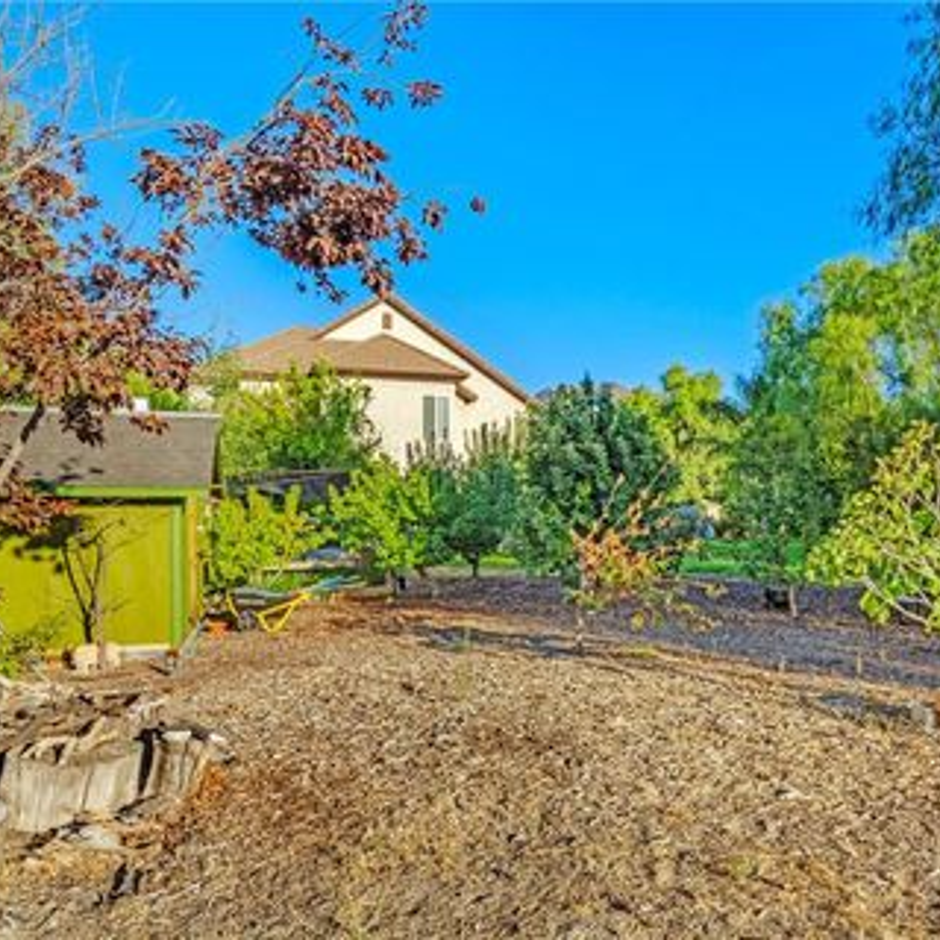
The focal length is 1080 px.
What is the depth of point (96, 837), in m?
5.574
